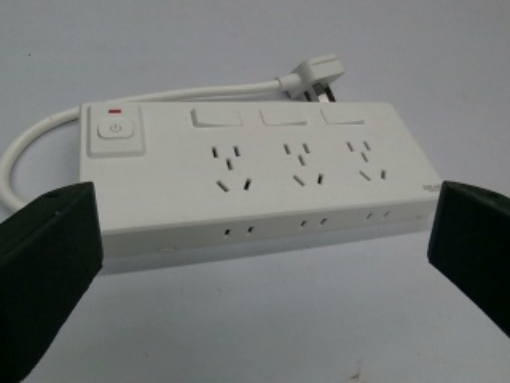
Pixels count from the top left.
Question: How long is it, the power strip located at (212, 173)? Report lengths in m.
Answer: 0.207 meters

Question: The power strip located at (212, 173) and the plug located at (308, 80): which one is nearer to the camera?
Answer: the power strip

